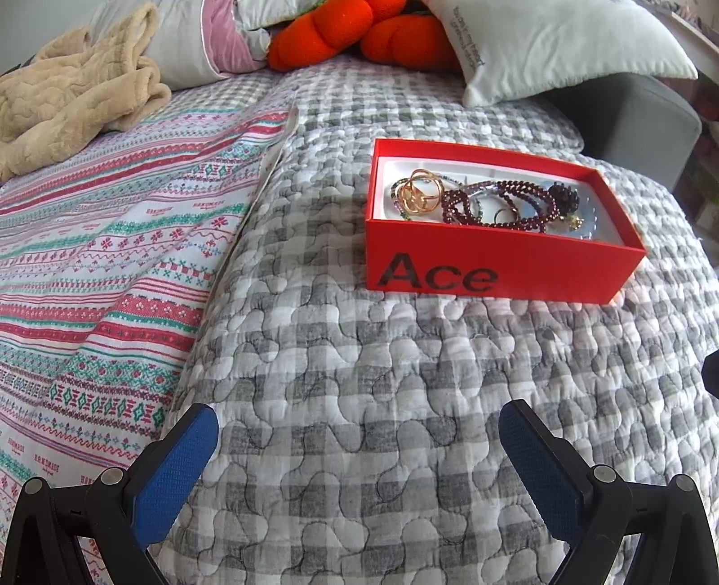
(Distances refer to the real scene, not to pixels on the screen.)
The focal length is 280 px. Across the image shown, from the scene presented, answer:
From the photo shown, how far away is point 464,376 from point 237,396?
12.6cm

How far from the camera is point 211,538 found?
0.397 ft

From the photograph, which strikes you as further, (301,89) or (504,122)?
(301,89)

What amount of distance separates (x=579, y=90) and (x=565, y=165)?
1.102 ft

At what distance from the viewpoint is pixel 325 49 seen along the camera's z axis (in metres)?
0.55

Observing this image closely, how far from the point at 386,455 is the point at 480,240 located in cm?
11.8

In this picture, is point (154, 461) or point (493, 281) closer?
point (154, 461)

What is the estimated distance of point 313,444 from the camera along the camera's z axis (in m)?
0.15

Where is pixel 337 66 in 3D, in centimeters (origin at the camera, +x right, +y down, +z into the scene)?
(-4.9, -50.1, 57.3)

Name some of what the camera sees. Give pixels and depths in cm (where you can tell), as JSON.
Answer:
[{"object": "beige blanket", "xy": [76, 104]}, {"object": "striped patterned cover", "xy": [112, 224], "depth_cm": 33.8}, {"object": "red open box", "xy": [494, 269], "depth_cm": 18.2}]

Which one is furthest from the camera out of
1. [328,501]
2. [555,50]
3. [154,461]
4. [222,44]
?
[222,44]

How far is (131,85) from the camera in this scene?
419mm

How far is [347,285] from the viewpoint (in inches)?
8.36

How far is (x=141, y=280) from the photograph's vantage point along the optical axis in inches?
10.35

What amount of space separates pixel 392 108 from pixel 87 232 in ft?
1.54

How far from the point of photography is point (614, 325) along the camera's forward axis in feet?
0.60

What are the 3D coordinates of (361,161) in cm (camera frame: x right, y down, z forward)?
(0.1, -13.2, 29.2)

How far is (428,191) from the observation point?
21.6 cm
